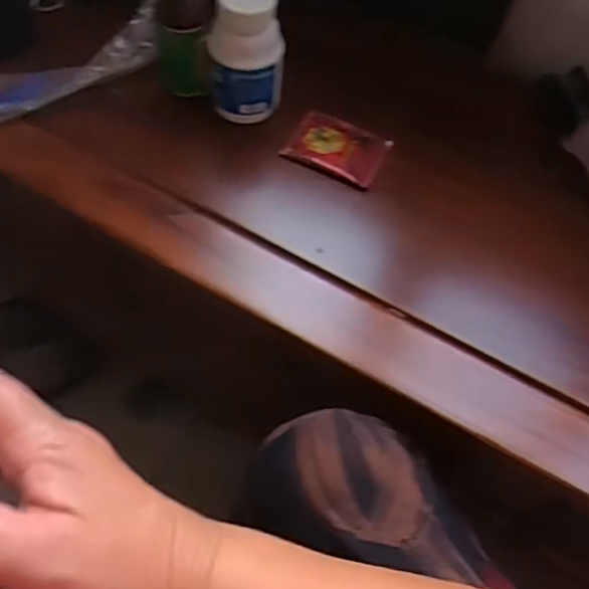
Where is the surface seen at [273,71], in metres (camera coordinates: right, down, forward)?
(-0.019, -0.210, 0.592)

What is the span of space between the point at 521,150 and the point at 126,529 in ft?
2.005

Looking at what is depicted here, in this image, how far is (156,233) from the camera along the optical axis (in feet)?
1.851

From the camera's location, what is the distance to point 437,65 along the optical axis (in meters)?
0.702

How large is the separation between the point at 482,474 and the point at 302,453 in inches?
12.28

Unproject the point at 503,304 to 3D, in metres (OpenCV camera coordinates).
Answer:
(0.246, 0.011, 0.740)

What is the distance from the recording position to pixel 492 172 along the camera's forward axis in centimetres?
72.8

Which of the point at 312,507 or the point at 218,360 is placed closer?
the point at 312,507

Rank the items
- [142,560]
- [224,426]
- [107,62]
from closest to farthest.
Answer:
[142,560] → [107,62] → [224,426]

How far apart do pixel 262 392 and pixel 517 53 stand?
20.17 inches

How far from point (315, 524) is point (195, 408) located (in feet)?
1.686

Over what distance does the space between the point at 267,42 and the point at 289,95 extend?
167 mm

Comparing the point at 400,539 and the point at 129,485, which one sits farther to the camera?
the point at 400,539

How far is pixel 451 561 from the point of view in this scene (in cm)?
38.2

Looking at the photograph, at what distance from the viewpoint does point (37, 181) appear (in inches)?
22.39

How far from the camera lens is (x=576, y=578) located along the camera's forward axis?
2.038 feet

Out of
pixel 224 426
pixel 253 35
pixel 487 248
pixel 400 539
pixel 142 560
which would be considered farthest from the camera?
pixel 224 426

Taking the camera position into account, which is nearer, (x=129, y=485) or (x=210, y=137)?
(x=129, y=485)

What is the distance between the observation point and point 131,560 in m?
0.236

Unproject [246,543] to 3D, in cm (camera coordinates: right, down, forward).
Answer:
(-2.1, 10.9, 27.5)

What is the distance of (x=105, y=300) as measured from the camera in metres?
0.878

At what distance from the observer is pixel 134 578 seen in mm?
235

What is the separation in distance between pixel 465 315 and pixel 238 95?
0.388 metres
